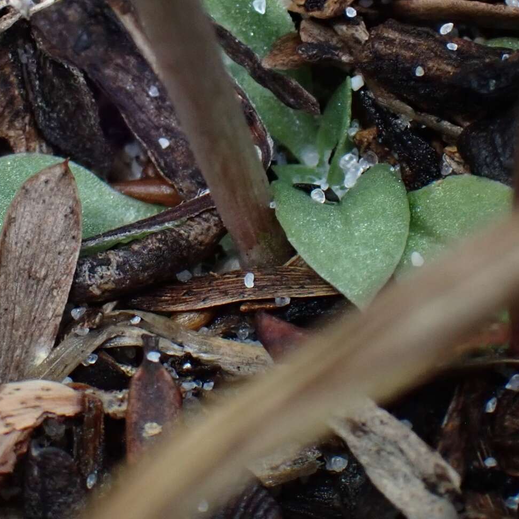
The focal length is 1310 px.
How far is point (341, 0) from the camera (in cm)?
6.9
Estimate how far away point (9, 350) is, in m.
0.063
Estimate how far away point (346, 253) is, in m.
0.061
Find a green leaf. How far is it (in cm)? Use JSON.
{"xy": [243, 18], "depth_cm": 7.0}
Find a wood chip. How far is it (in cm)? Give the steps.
Position in the image: (33, 273)
Opposite edges: (7, 379), (59, 163)
Size in the image = √((59 − 7)² + (379 − 163)²) = 222 px
Actual size ≈ 1.1 cm
Distance from the camera = focal length × actual size / size in the image = 1310 × 1.1 / 222 = 6.5 cm
